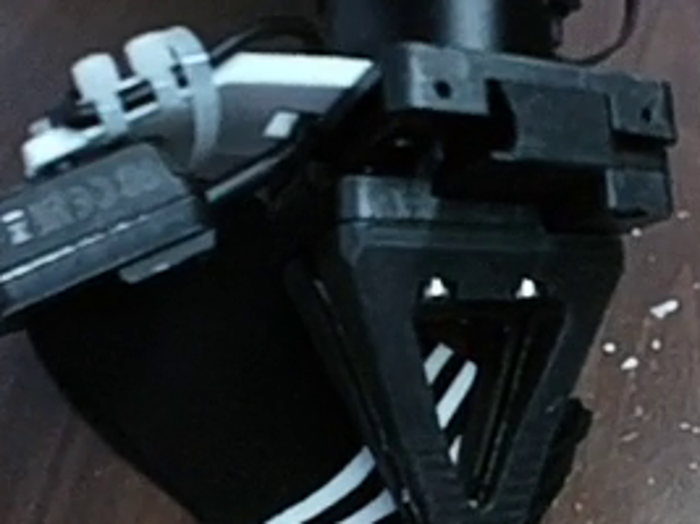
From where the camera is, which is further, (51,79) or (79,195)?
(51,79)

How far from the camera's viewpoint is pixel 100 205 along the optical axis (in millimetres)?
163

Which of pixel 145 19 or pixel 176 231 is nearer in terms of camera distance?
pixel 176 231

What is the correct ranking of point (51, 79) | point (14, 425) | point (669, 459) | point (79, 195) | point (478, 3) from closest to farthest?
point (79, 195), point (478, 3), point (669, 459), point (14, 425), point (51, 79)

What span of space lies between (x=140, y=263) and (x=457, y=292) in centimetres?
6.3

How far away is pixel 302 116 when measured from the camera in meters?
0.186

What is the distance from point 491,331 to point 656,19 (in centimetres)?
19.2

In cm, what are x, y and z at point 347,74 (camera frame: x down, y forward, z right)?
(-3.8, 17.6, -0.1)

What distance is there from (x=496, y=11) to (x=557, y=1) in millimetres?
27

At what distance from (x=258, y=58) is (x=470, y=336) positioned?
0.283 ft

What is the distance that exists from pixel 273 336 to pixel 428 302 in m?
0.070

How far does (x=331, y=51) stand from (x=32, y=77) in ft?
0.621

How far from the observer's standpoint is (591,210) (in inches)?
6.78

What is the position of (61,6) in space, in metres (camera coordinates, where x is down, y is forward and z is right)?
(-0.113, 0.374, -0.132)

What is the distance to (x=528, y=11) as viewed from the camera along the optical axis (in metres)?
0.190

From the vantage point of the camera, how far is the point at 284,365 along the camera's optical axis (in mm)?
231

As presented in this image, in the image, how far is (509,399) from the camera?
0.189m

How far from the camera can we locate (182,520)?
0.214 metres

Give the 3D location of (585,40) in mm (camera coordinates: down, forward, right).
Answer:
(-86, 324, 90)

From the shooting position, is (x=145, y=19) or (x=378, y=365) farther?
(x=145, y=19)

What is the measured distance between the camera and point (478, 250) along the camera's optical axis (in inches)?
7.01

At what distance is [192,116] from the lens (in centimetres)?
16.9

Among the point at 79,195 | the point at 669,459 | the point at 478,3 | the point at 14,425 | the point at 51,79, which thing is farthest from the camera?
the point at 51,79
